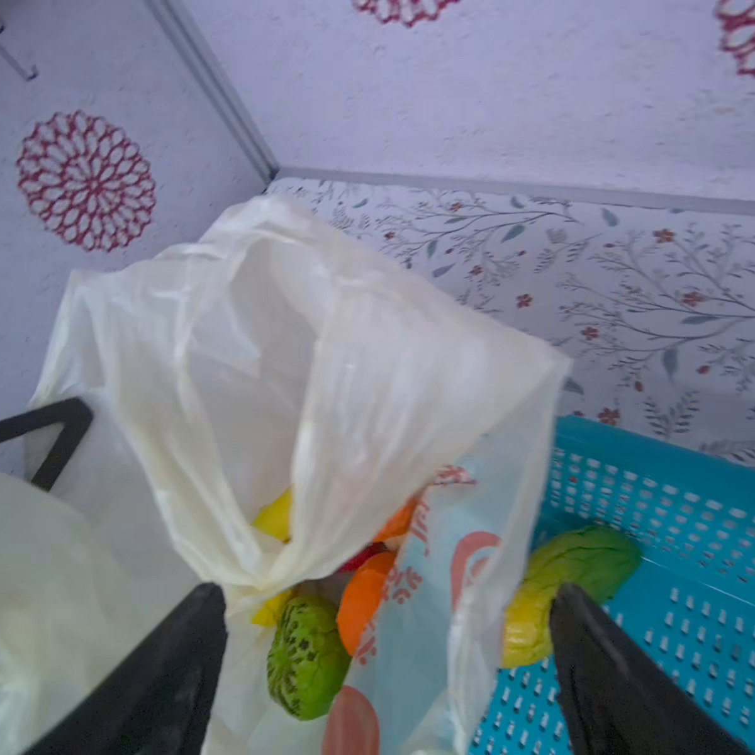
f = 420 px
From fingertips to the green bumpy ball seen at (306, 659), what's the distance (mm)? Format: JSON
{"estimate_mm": 242}
